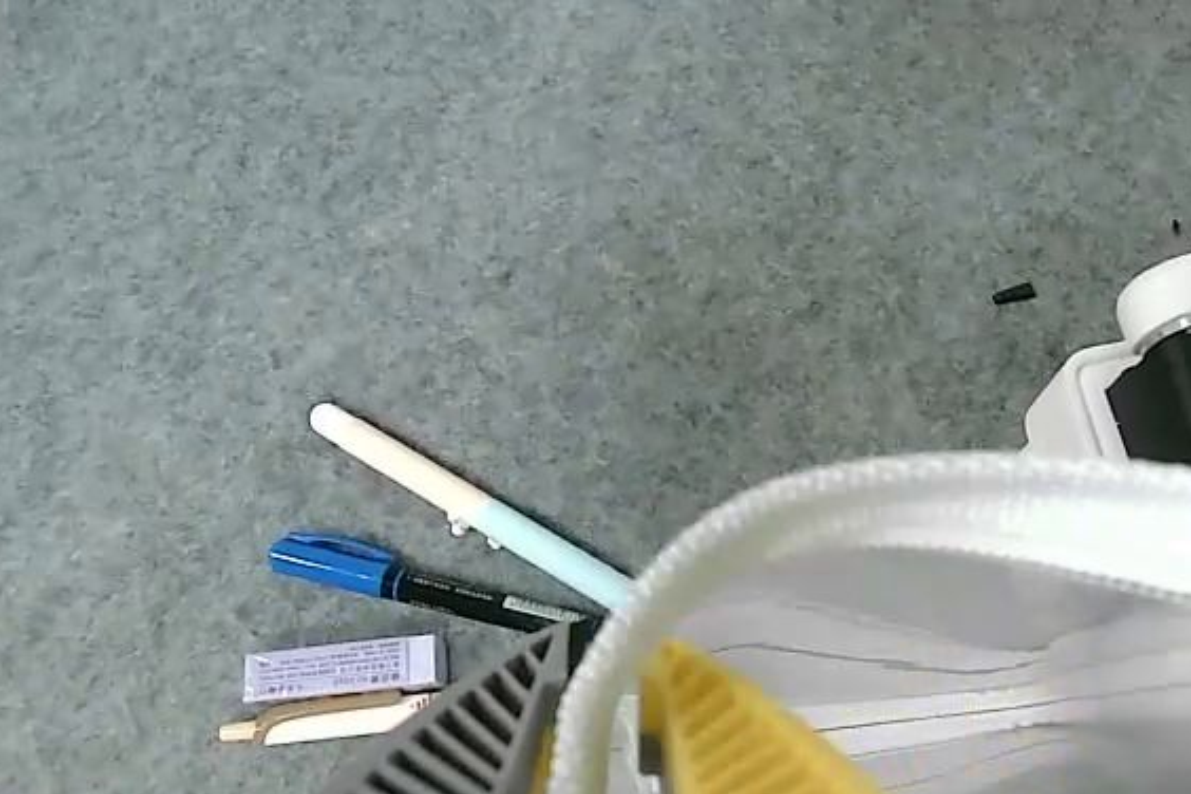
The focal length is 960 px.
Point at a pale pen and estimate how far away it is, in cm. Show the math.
Pixel: (461, 509)
Edges: (452, 532), (477, 489)
Span in the image = √((477 − 452)² + (532 − 489)²) = 50 px
True span ≈ 1.6 cm
Distance = focal length × true span ÷ span in the image = 960 × 1.6 ÷ 50 = 30.7 cm
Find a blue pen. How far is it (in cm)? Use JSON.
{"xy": [410, 577], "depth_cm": 29.9}
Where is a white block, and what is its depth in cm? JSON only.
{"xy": [347, 668], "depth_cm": 28.6}
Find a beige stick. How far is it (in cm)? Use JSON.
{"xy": [326, 725], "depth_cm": 28.9}
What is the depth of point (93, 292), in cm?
34.2
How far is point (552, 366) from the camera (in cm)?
32.0
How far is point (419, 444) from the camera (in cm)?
31.7
